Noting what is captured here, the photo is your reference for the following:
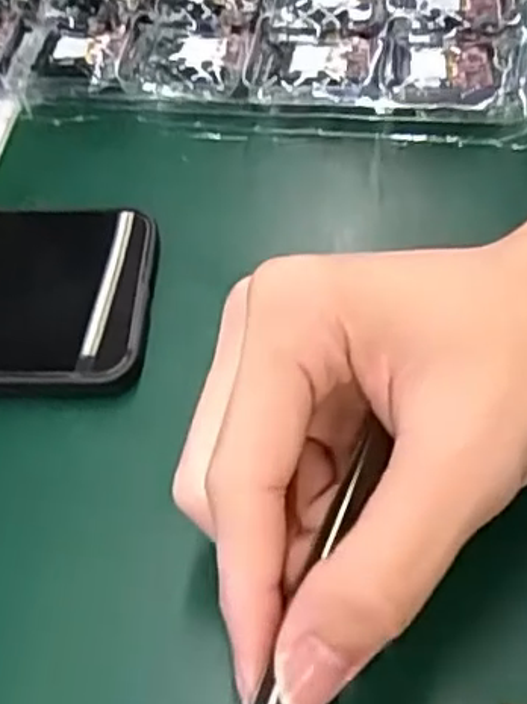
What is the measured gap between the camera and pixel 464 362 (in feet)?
0.675

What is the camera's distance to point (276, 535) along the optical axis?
205mm

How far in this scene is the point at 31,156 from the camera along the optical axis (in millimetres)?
357

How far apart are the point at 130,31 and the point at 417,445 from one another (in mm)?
255

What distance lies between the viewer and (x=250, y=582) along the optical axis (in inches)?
8.02

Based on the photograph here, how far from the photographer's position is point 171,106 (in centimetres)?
34.4

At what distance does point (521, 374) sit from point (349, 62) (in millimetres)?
194

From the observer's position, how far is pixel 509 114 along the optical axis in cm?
34.0

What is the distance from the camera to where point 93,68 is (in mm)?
361

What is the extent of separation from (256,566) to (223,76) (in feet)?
0.718

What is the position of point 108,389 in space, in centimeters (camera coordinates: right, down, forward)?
(-5.1, 1.2, 28.8)

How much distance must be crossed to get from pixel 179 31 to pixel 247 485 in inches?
9.62

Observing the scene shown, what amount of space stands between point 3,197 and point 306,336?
0.206m

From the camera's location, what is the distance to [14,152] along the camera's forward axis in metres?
0.356

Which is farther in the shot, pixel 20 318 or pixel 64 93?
pixel 64 93

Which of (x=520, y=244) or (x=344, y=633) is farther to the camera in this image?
(x=520, y=244)

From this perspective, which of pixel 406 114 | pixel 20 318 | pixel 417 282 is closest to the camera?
pixel 417 282

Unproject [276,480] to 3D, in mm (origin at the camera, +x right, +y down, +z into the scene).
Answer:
(3, 29, 204)

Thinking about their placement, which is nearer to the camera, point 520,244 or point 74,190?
point 520,244

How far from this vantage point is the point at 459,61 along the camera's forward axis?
1.147 ft

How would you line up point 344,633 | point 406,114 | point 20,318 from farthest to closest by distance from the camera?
1. point 406,114
2. point 20,318
3. point 344,633

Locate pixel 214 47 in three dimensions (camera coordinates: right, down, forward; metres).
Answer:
(-0.021, -0.132, 0.365)

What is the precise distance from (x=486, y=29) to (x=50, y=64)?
0.190 m
